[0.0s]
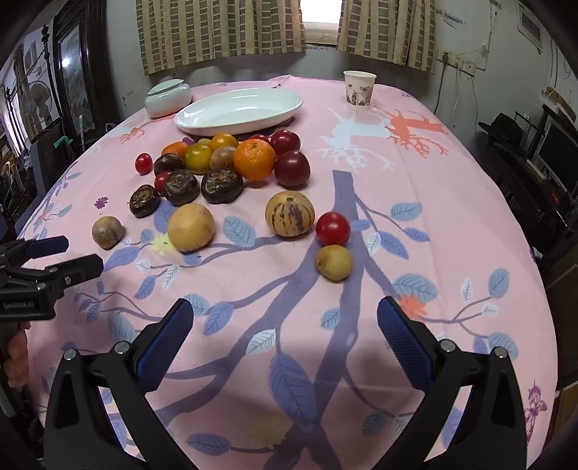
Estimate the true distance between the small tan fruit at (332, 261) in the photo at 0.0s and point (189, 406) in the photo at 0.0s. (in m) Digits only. 0.147
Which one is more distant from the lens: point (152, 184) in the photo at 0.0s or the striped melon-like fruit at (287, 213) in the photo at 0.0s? point (152, 184) in the photo at 0.0s
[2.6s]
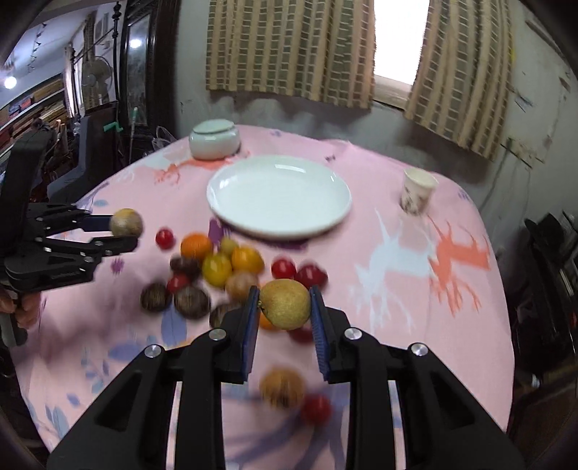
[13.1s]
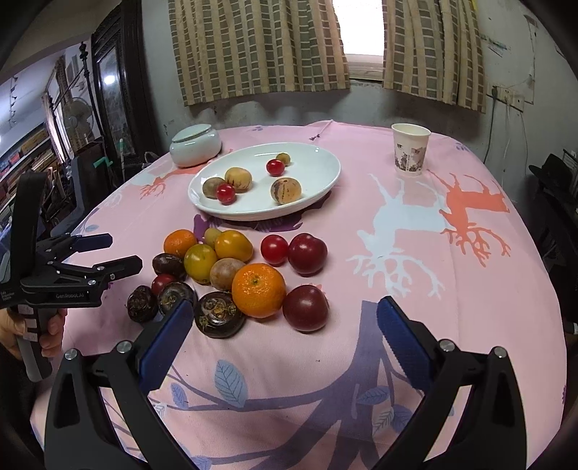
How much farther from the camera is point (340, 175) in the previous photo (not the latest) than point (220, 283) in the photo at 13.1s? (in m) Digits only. 0.283
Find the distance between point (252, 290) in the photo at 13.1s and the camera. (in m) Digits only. 0.170
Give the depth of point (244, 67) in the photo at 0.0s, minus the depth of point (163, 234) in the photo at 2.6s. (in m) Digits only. 0.618
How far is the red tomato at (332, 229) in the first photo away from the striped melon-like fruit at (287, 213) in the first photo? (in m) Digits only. 0.039
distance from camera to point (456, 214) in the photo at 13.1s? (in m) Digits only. 0.248
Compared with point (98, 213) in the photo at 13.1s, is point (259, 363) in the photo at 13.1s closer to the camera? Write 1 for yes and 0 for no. 1
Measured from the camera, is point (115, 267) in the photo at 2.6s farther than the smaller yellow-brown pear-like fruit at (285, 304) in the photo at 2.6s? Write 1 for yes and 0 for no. 1
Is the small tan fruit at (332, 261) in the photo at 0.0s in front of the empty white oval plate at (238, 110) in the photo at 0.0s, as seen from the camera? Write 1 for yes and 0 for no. 1
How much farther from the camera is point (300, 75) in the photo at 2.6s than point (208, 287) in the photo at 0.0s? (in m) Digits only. 0.663
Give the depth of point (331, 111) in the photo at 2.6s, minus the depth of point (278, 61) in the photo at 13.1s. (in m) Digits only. 0.235
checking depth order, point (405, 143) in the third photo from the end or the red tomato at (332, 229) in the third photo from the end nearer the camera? red tomato at (332, 229) in the third photo from the end
